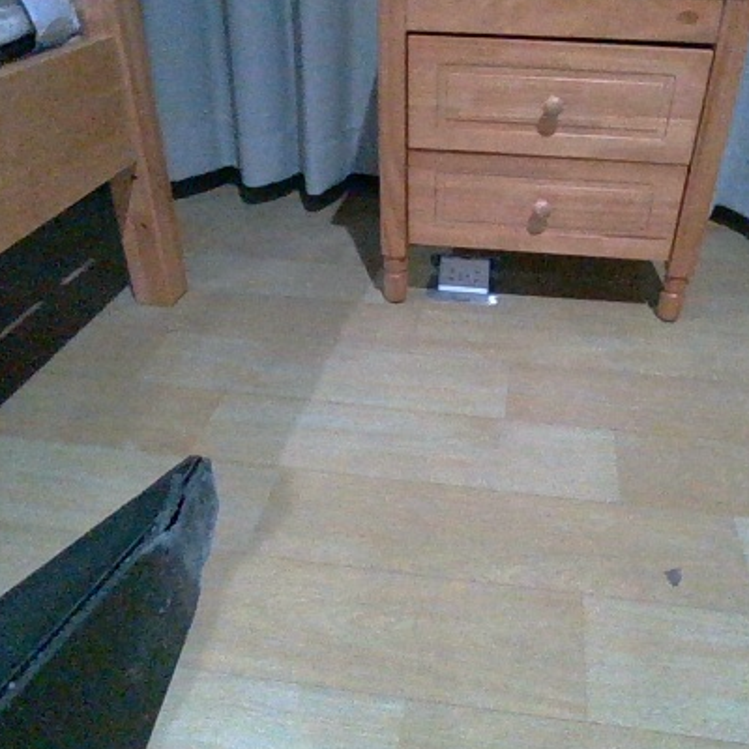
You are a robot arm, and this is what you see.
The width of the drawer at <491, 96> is 5.3 inches.
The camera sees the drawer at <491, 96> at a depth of 36.2 inches.
